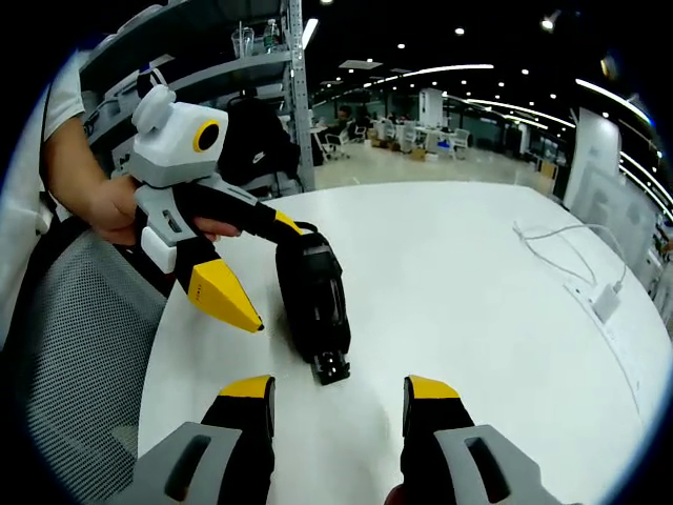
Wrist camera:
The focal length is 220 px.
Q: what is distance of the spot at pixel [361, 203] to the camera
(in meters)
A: 0.425 meters.
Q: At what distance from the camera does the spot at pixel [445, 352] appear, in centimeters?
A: 16.9 centimeters.
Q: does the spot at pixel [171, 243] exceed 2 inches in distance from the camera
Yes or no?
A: Yes.
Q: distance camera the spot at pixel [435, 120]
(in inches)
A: 165.4 inches.
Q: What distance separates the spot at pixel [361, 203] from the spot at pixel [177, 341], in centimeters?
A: 38.7 centimeters.
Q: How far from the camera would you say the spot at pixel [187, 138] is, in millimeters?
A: 104 millimeters.
